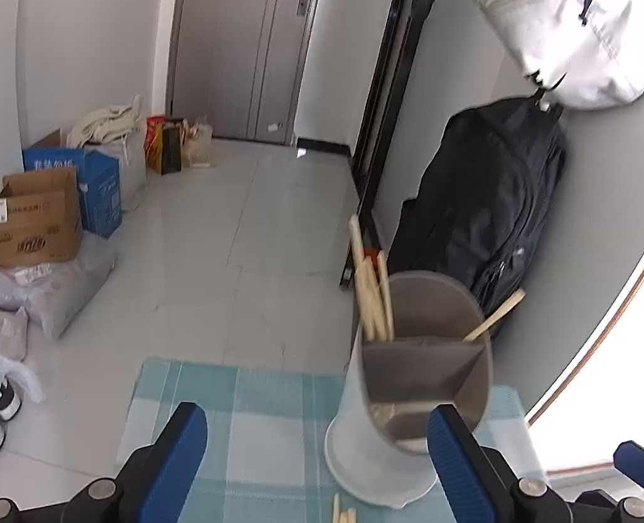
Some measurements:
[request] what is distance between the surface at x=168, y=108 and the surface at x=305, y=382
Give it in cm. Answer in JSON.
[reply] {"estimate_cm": 242.9}
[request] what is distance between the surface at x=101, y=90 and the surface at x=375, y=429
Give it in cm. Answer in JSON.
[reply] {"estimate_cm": 185.9}
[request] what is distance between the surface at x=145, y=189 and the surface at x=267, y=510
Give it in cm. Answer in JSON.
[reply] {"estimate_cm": 160.7}
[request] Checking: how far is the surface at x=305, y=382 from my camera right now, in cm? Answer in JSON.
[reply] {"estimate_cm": 40.2}
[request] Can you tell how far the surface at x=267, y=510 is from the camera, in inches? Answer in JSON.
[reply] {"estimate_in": 10.7}
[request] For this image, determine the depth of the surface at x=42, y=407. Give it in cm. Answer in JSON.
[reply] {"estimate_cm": 67.2}
